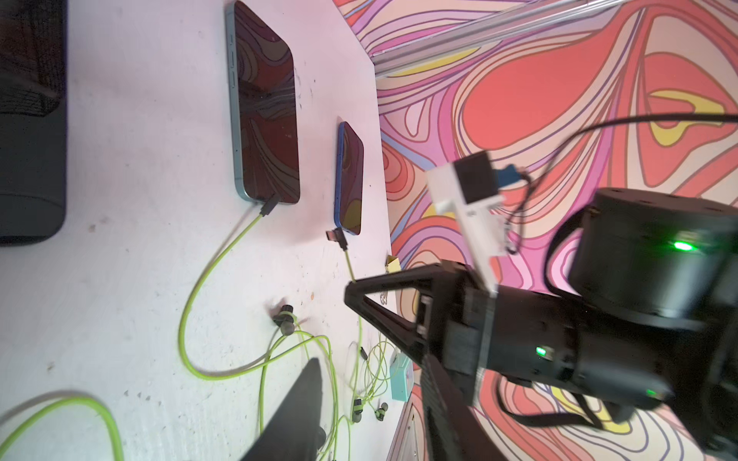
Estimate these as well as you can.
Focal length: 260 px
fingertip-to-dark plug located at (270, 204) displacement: 8.1 cm to the left / 0.8 cm up / 13.3 cm forward.
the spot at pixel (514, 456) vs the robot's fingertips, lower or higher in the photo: Lower.
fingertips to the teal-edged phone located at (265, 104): 21.4 cm.
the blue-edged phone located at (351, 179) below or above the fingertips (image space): Above.
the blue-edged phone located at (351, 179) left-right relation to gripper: Left.
